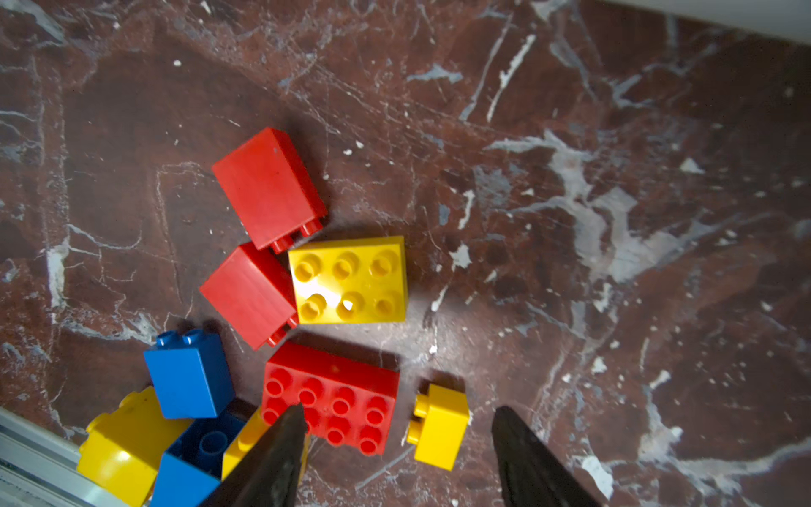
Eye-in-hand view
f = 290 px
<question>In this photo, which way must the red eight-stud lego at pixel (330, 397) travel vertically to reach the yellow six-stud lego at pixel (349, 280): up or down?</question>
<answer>Up</answer>
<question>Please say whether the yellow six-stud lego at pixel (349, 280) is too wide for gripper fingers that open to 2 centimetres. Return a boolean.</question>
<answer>True</answer>
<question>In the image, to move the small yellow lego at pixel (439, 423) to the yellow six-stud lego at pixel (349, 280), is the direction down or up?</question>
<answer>Up</answer>
